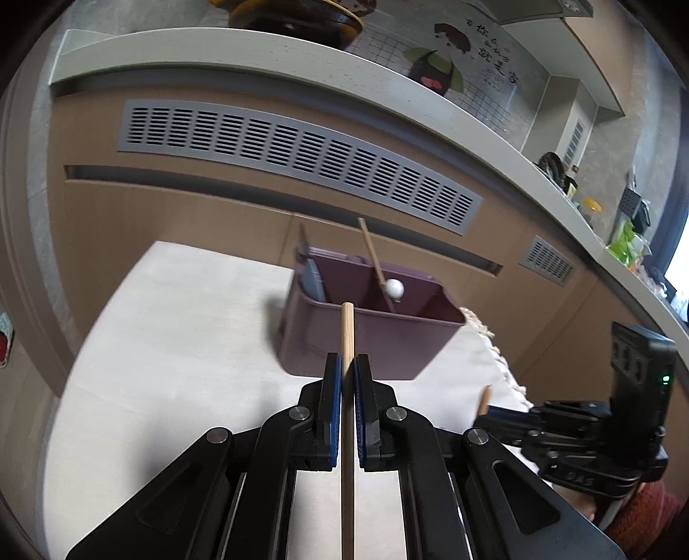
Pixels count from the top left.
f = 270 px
Give the 3D distance separating the grey vent at [302, 155] and the thin wooden chopstick at [347, 332]. No need to be exact. Use a full sentence.
Answer:
As the crow flies, the grey vent at [302, 155] to the thin wooden chopstick at [347, 332] is 279 millimetres.
how far is the purple utensil caddy at [375, 340] from the white-balled stick at [393, 287] in real life
No need to be exact. Use a full sentence.
Answer:
The white-balled stick at [393, 287] and the purple utensil caddy at [375, 340] are 60 millimetres apart.
Depth to the grey vent at [302, 155], please. No need to be exact. Use a full sentence.
Answer:
As far as I can tell, the grey vent at [302, 155] is 313 millimetres from the camera.
Can you tell how far the purple utensil caddy at [375, 340] is from the camera? No need to be exact. Use a full sentence.
Answer:
The purple utensil caddy at [375, 340] is at a depth of 246 millimetres.
Which is farther from the spot the photo was taken from, the thin wooden chopstick at [347, 332] or the white-balled stick at [393, 287]? Use a full sentence.
Answer:
Checking the thin wooden chopstick at [347, 332] against the white-balled stick at [393, 287], the farther from the camera turns out to be the white-balled stick.
